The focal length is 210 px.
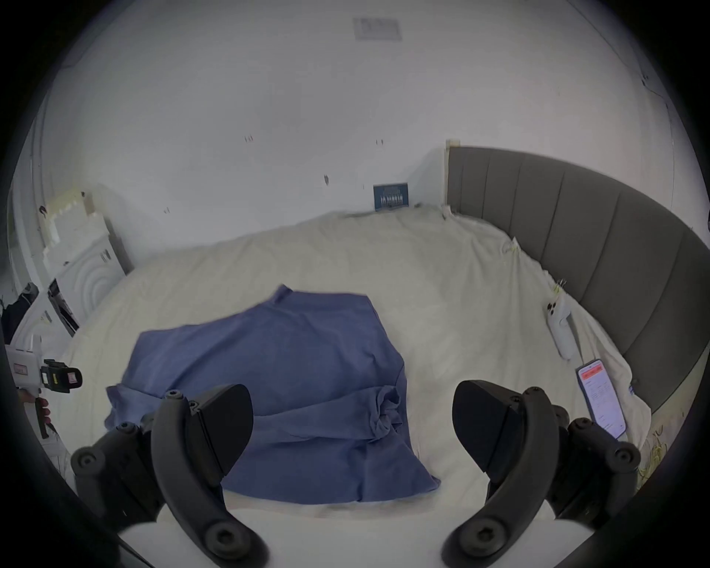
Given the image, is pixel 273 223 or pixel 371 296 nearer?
pixel 371 296

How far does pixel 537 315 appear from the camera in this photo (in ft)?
1.028

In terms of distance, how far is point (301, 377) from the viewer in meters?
0.300

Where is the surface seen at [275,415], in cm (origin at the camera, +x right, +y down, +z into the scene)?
(-11.2, 18.4, 24.4)

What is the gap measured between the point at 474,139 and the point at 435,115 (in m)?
0.258

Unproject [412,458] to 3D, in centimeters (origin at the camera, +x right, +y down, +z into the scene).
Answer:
(6.8, 20.6, 18.7)

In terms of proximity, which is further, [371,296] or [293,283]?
[293,283]

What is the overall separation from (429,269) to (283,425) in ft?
1.425

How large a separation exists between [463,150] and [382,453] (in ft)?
3.200

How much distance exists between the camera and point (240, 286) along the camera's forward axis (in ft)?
1.754

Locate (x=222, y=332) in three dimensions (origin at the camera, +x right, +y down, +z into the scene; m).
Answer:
(-0.285, 0.103, 0.386)

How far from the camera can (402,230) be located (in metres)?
0.695

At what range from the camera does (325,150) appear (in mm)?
841

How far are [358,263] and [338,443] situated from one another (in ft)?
1.388

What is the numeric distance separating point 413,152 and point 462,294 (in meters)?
0.820

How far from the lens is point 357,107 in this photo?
0.734 metres

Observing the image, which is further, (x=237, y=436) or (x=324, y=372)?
(x=324, y=372)

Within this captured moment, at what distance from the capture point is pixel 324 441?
213 mm

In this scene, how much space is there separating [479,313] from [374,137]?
0.889 meters

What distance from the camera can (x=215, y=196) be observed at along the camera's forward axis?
0.880 m

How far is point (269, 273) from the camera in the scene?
22.44 inches

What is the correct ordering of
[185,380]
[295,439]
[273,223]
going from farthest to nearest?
[273,223]
[185,380]
[295,439]

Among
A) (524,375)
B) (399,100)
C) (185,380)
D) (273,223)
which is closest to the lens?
(524,375)
